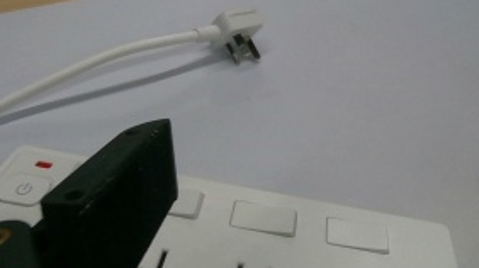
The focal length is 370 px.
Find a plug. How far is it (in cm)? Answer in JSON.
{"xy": [238, 22], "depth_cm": 26.9}
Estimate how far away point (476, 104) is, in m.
0.307
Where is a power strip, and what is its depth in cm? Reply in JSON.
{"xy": [259, 253], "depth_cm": 15.6}
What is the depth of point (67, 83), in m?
0.240
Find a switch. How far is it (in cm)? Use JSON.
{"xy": [259, 217], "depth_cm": 16.8}
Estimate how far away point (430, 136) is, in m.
0.267
